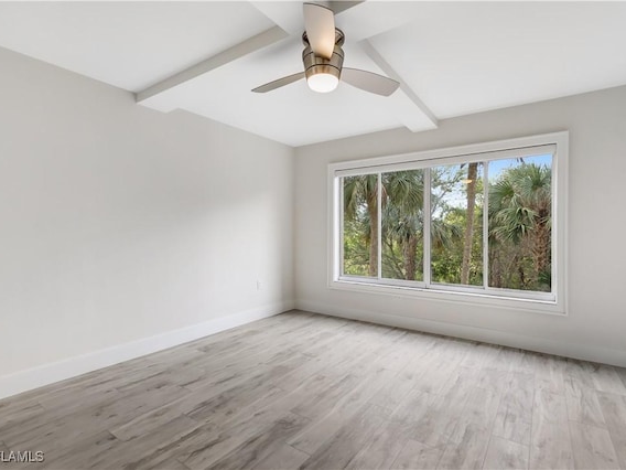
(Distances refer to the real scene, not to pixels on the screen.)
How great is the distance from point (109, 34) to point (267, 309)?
3431 mm

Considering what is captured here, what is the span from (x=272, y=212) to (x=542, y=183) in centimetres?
332

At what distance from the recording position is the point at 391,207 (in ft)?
14.2

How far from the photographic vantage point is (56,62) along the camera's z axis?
2.55 metres

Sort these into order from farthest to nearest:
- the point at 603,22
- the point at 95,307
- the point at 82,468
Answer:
the point at 95,307 → the point at 603,22 → the point at 82,468

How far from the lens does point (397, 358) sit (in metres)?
3.02

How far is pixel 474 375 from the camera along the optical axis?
263cm

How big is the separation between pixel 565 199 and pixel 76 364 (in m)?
4.65

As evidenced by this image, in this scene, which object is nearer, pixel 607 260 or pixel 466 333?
pixel 607 260

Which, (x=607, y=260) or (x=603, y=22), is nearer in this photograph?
(x=603, y=22)

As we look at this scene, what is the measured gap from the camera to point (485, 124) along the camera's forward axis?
135 inches

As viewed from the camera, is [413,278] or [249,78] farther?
[413,278]

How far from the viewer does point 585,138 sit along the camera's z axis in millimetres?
2914

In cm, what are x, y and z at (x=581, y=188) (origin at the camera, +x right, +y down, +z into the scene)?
(255, -45, 293)

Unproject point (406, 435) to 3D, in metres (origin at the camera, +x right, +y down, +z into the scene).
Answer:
(0.56, 1.19, 1.86)

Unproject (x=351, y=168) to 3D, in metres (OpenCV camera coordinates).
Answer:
(0.54, -0.94, 4.44)

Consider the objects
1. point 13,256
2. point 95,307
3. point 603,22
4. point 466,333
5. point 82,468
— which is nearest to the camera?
point 82,468

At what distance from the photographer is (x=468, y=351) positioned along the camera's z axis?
3.16 meters

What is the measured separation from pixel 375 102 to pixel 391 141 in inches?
38.1

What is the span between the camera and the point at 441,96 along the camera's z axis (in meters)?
3.09

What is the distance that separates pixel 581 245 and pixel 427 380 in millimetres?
1983

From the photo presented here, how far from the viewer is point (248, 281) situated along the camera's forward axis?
425 centimetres

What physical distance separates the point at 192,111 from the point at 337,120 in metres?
1.66
